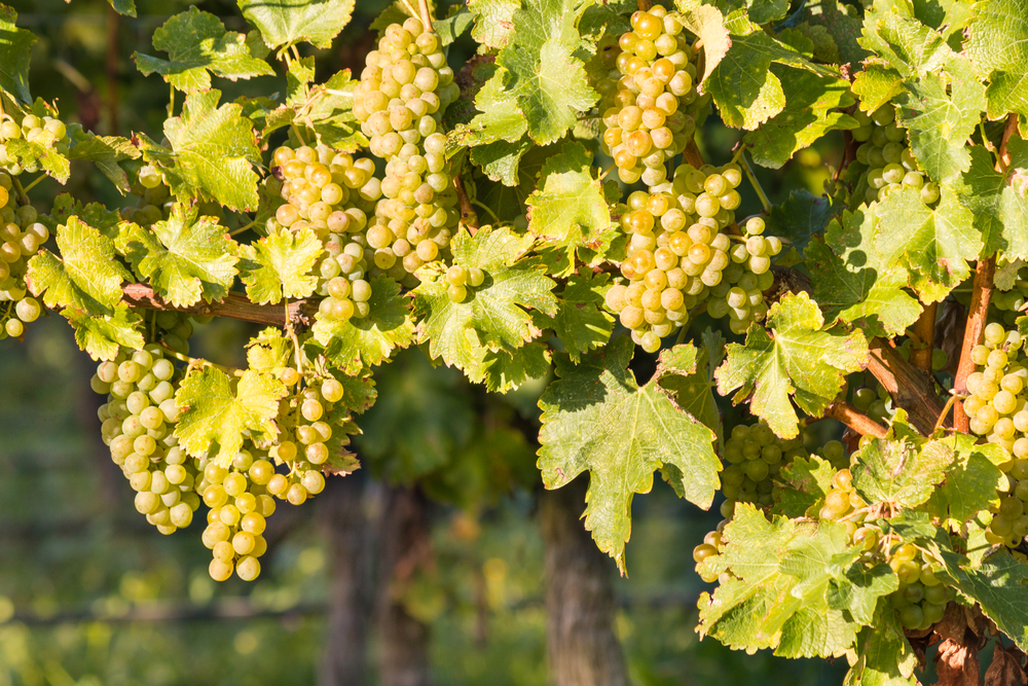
[request] How much is the width of the vine leaf at pixel (x=619, y=441)? Give it in centimetres. Roughly is fine.
[reply] It measures about 13 centimetres.
[request] Need the grape bunch at pixel (x=409, y=143)'s length. Give it in centimetres. Roughly is fine.
[reply] About 15 centimetres.
